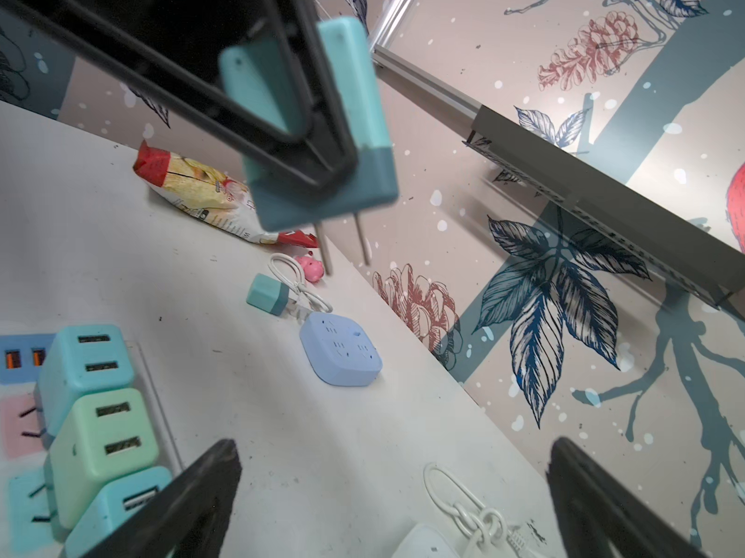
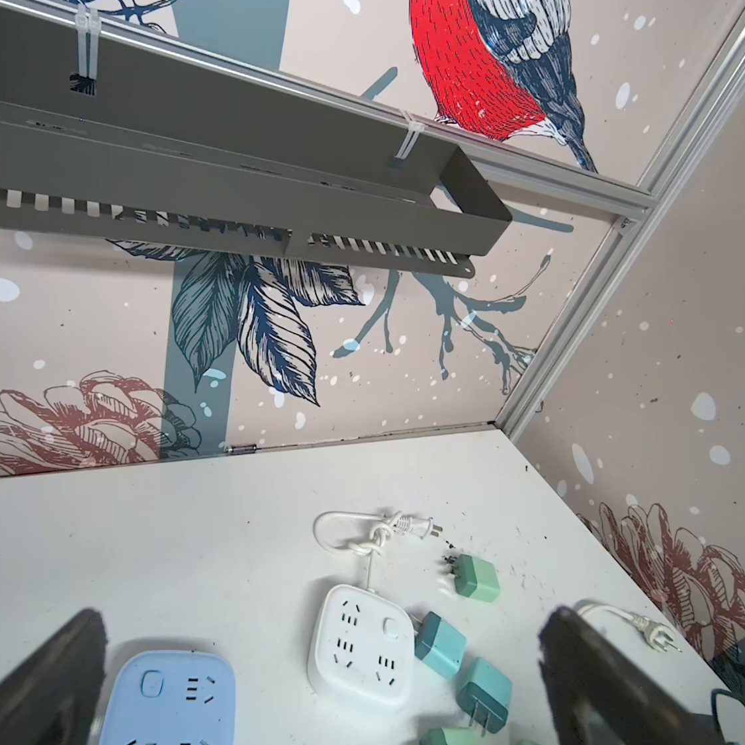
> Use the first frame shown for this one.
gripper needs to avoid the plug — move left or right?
Right
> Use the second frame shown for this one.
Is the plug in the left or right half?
Right
